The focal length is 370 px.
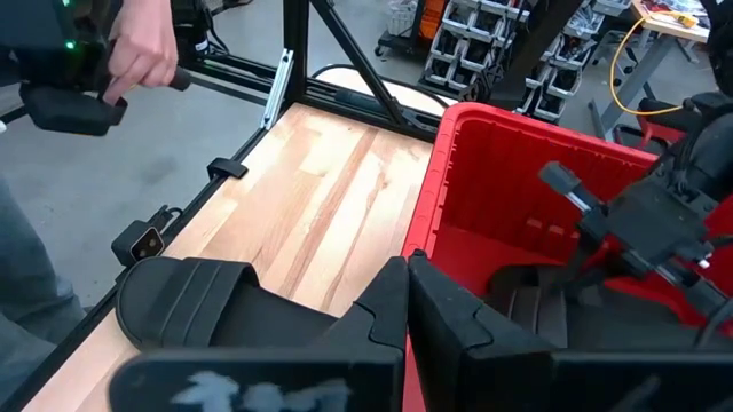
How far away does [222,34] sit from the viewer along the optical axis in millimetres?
2410

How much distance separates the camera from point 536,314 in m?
0.378

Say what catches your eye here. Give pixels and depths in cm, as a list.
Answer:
- bin (481,206): 52.3 cm

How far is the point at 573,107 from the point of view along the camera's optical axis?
2.619 metres

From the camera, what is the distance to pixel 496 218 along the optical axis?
1.733 ft

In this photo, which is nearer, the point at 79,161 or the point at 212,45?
the point at 212,45

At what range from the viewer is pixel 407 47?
259.9 cm

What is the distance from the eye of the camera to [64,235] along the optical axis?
133.5cm

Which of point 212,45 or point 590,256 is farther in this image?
point 212,45

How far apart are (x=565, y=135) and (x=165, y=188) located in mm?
1550

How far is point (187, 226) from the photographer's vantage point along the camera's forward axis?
51.6 centimetres

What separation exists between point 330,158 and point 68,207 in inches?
52.50

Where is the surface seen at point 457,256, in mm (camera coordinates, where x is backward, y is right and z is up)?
(-530, 127, -70)

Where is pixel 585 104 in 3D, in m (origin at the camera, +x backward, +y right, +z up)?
(-2.658, 1.569, 0.748)

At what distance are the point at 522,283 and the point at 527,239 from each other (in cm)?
8.8

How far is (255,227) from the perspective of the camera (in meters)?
0.531

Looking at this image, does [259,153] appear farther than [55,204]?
No

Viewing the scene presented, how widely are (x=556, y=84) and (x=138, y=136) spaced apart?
88.45 inches
